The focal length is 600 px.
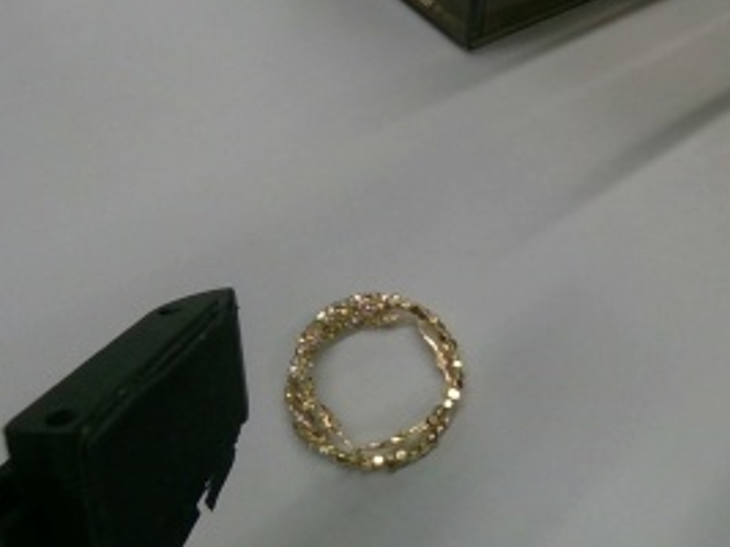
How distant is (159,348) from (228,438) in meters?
0.020

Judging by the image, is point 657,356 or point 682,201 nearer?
point 657,356

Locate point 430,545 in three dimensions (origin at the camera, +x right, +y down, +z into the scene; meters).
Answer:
(0.015, 0.063, 0.136)

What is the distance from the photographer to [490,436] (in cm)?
15.0

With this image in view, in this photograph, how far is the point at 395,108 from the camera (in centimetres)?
22.6

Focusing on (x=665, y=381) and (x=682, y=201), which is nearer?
(x=665, y=381)

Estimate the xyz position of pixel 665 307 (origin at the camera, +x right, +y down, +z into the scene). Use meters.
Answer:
(0.091, 0.010, 0.170)

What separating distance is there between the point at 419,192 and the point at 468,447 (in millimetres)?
88

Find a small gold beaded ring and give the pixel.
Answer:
(381, 384)

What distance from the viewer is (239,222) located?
7.64 inches

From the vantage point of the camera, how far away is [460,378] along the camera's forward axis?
15.9 cm

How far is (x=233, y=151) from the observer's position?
21.2 centimetres

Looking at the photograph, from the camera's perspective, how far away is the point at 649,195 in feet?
0.645

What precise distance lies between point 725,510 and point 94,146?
22.1 centimetres

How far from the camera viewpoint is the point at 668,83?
0.233 meters

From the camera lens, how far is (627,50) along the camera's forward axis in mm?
247

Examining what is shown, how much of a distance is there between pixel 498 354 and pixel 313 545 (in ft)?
0.223

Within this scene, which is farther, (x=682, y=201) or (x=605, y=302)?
(x=682, y=201)
